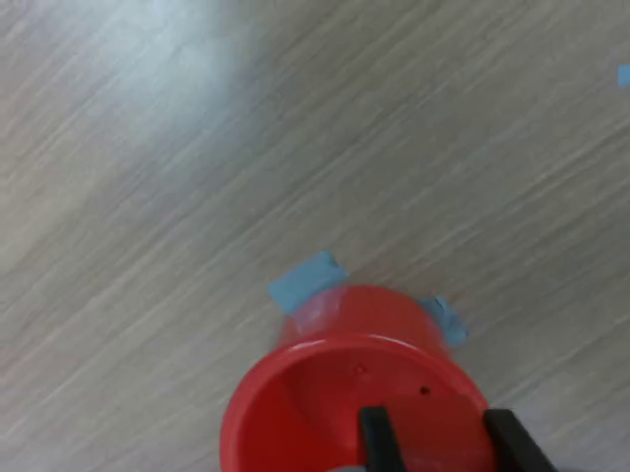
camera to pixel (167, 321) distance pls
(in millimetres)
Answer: 281 millimetres
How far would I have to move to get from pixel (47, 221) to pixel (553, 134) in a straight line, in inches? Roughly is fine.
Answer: 9 inches
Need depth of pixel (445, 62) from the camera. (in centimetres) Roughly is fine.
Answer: 24 centimetres
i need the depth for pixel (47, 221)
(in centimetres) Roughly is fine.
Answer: 27 centimetres
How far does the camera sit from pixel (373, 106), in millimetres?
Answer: 247 millimetres
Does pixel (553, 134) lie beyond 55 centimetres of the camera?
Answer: No
